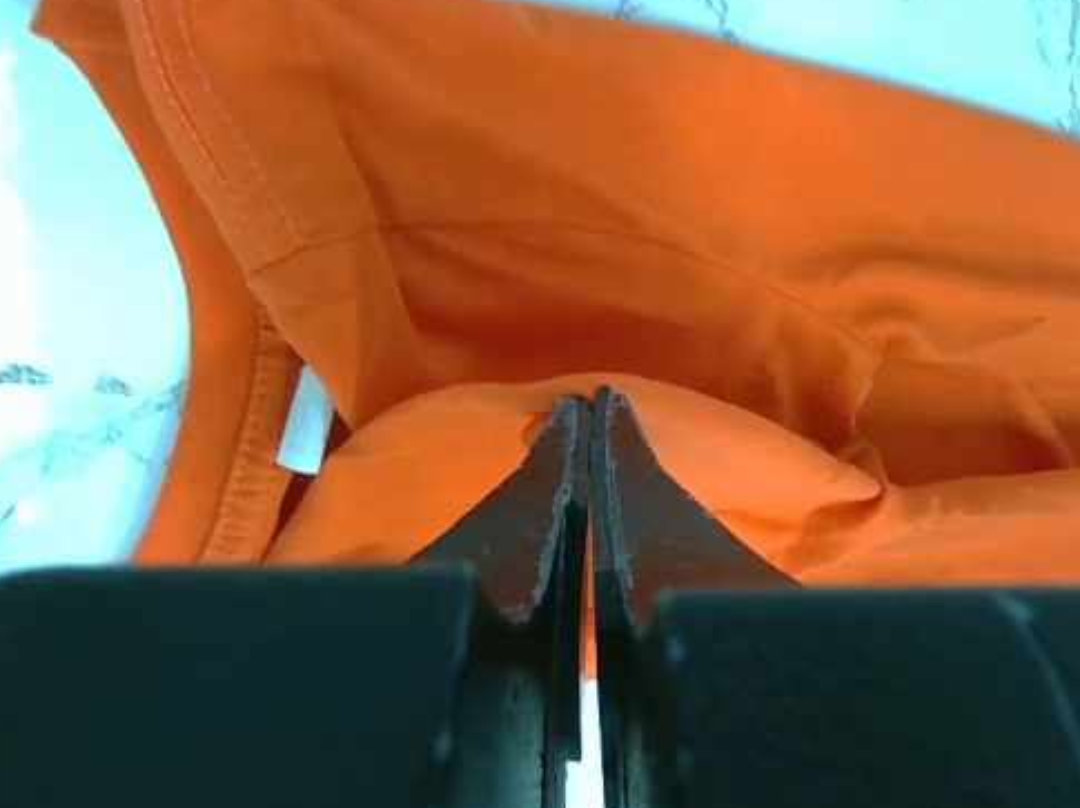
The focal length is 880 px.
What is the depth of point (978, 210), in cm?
30.8
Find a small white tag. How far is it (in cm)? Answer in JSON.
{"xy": [308, 421], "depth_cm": 22.0}
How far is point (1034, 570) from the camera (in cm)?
37.6
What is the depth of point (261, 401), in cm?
22.0
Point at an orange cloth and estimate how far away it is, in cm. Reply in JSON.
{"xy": [936, 339], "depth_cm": 31.9}
